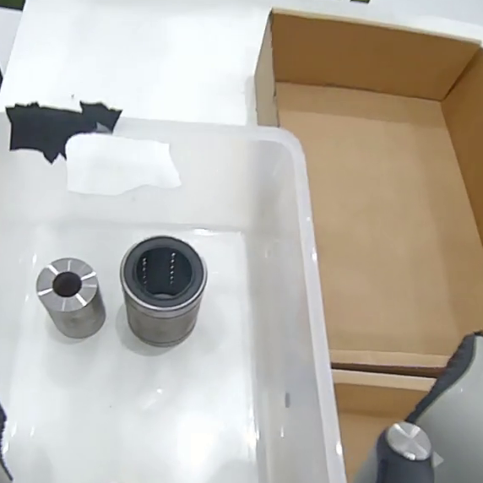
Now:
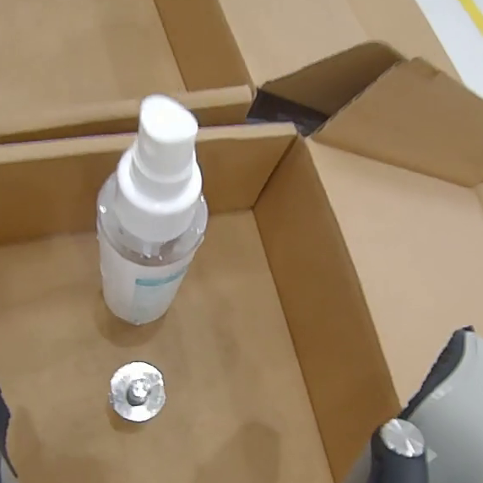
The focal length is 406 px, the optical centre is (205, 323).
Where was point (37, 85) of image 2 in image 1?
[391, 284]
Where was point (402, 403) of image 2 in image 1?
out of view
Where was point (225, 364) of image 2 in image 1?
out of view
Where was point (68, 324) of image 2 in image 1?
out of view
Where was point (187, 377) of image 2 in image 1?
out of view
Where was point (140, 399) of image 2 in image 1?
out of view
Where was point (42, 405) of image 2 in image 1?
out of view
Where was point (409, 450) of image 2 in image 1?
on the gripper
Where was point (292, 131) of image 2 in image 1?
out of view
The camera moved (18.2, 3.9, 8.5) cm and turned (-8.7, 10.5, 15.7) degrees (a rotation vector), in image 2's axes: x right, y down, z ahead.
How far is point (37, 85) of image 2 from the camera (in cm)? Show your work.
Same point in image 1: (391, 284)
Lens distortion: too large to triangulate
Depth ≈ 25.8 cm
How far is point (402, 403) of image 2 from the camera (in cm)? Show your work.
Same point in image 1: out of view, so can't triangulate
Depth ≈ 17.6 cm
